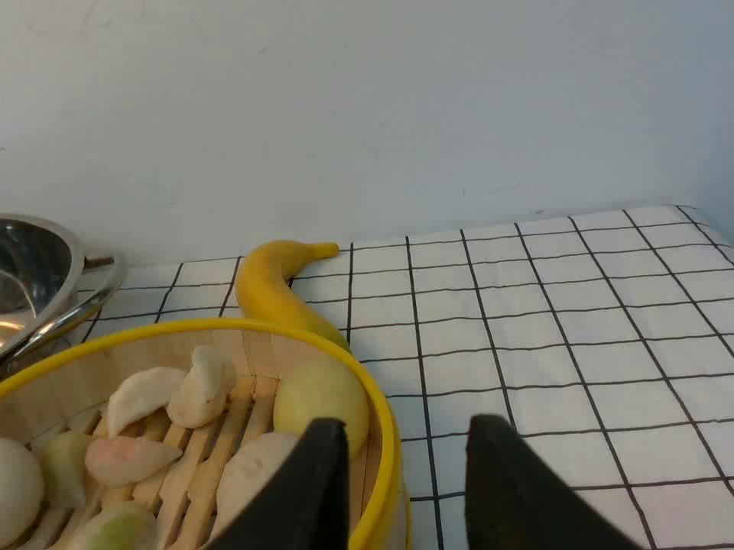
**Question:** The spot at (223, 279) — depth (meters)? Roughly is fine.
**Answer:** Roughly 0.56 m.

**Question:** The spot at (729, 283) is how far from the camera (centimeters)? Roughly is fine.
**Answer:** Close to 48 cm.

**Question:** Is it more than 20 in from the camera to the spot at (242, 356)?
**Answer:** No

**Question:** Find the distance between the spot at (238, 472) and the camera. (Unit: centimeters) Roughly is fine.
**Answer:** I'd say 29 cm.

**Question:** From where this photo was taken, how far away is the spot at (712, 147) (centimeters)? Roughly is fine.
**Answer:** Maybe 57 cm.

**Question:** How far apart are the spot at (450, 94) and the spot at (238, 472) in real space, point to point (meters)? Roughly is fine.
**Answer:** approx 0.36 m

